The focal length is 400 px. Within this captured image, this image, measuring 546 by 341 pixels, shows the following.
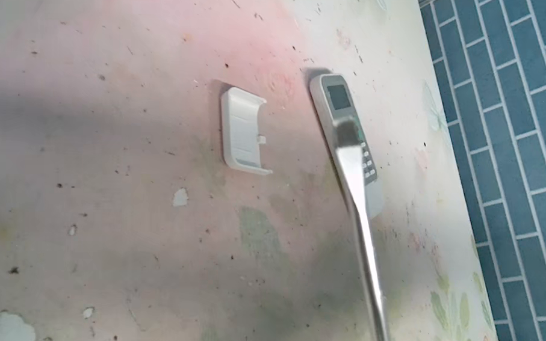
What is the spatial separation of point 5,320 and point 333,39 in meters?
0.363

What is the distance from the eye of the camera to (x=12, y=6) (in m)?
0.217

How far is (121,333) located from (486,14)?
0.762m

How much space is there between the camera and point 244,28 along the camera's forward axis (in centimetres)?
33.5

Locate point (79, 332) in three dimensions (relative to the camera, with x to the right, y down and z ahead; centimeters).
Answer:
(-8.4, 6.7, 19.9)

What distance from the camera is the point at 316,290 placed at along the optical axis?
0.317 metres

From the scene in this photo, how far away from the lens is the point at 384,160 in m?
0.456

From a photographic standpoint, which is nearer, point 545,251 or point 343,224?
point 343,224

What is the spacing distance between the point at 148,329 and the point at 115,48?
146mm

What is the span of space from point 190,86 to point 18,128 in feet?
0.335

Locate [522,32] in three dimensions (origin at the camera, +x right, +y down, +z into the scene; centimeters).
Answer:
(44.5, -22.8, 65.0)

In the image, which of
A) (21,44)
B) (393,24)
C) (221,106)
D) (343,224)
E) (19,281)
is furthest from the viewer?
(393,24)

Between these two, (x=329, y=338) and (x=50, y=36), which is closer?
(x=50, y=36)

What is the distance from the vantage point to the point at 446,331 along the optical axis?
46.1cm

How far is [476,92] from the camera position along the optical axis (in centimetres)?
70.2

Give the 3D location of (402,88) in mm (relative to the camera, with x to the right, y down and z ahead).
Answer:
(187, -107, 553)

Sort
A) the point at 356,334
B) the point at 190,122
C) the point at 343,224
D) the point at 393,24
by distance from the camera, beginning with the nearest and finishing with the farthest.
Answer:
1. the point at 190,122
2. the point at 356,334
3. the point at 343,224
4. the point at 393,24

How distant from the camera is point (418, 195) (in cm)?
49.8

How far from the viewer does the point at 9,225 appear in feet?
0.631

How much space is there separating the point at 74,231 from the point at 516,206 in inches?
26.28

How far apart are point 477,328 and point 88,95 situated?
550 mm

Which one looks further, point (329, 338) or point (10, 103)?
point (329, 338)

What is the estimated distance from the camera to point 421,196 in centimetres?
50.5
